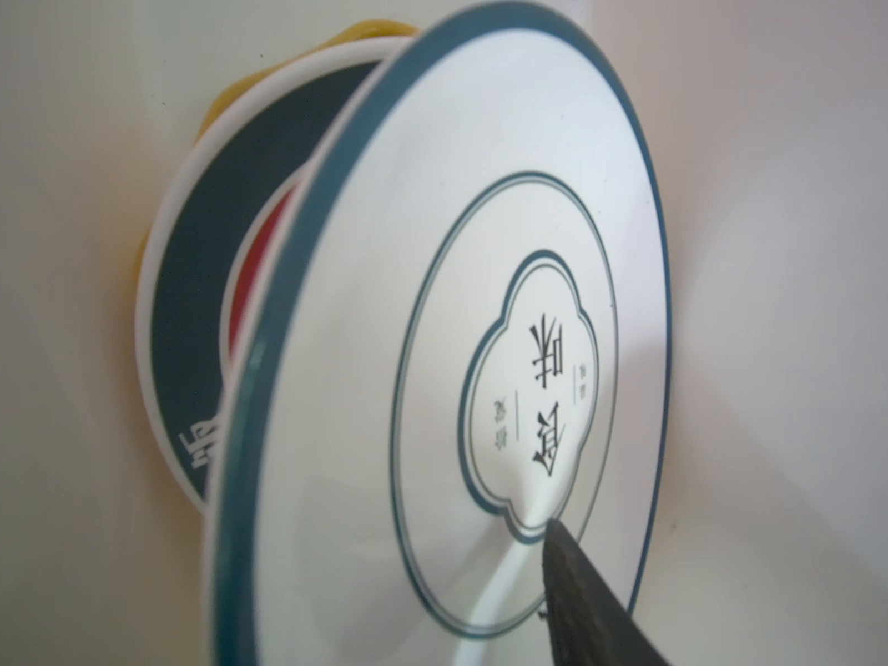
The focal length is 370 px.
What is the distance between the camera and the dark-rimmed lettered plate near x=185, y=289? Answer: ~11.5 cm
How much left-right adjustment before the fingers are lined up with the dark-rimmed lettered plate near x=185, y=289? Answer: 8.3 cm left
